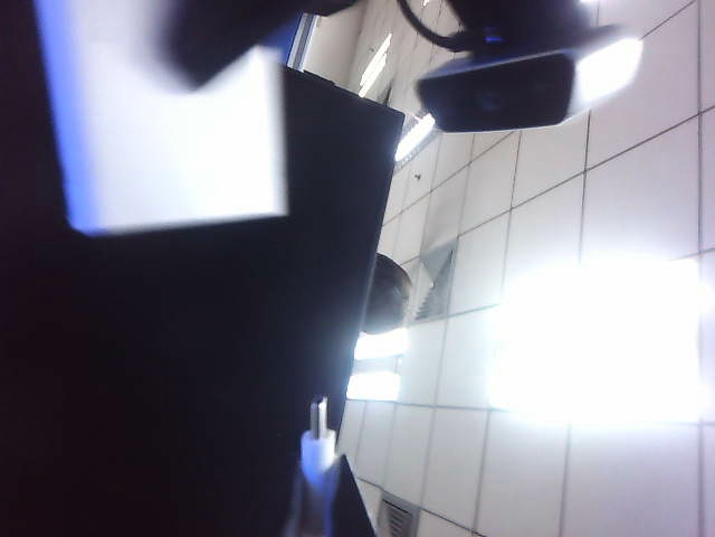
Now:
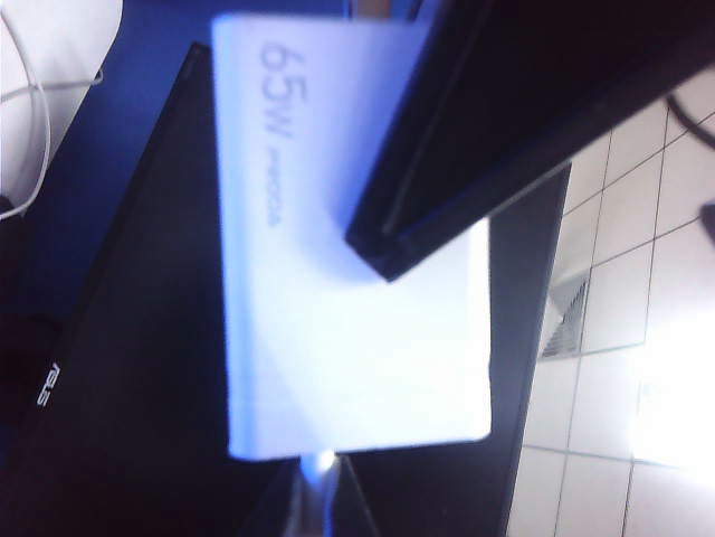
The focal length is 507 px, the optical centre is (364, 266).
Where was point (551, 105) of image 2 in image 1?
moved
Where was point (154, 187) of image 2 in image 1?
out of view
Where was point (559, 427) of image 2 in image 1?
[428, 384]
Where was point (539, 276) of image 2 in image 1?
[375, 216]
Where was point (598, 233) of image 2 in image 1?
[464, 204]
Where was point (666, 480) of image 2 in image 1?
[516, 422]
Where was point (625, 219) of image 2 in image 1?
[487, 192]
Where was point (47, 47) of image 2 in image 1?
out of view
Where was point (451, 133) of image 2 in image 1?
moved
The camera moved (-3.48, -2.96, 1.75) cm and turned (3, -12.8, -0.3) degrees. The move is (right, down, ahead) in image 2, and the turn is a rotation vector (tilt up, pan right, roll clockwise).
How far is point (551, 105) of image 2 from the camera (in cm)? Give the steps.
Match in image 1: it moved, so can't triangulate
Depth ≈ 7.4 cm
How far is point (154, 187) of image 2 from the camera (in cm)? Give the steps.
Match in image 1: out of view, so can't triangulate
Depth ≈ 43.5 cm
